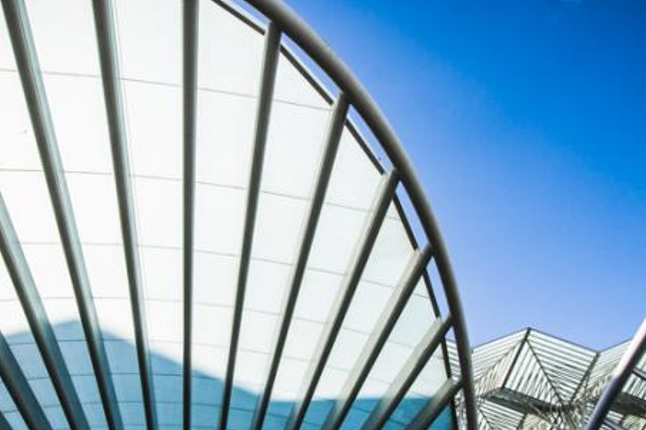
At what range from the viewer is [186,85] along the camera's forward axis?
22.6 feet

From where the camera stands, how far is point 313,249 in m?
9.61

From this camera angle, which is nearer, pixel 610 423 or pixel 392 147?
pixel 392 147

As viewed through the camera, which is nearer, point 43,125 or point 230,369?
point 43,125

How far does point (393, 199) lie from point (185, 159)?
11.5 feet

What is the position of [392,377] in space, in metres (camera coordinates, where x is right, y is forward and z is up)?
(1.56, 12.43, -3.75)

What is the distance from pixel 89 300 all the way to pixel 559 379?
34657 millimetres

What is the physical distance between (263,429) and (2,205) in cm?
872

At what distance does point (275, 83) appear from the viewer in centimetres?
734

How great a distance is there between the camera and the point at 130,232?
848 cm

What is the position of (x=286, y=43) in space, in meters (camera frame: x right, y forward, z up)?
(-0.50, 7.44, 2.22)

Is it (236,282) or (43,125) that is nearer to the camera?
(43,125)

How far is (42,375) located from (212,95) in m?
7.85

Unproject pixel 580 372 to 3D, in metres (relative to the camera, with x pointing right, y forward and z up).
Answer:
(16.44, 36.00, -10.21)

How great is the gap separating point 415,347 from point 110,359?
658cm

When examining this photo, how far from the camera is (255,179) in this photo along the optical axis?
8.04m

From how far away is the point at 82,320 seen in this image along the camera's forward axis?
9.54 meters

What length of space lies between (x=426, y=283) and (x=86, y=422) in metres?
8.74

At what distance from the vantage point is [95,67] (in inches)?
287

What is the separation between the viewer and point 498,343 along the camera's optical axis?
3581 cm

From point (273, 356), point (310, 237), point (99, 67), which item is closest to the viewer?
point (99, 67)

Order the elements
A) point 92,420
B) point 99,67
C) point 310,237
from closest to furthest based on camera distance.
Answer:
point 99,67 < point 310,237 < point 92,420

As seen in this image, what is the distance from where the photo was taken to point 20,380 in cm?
1067
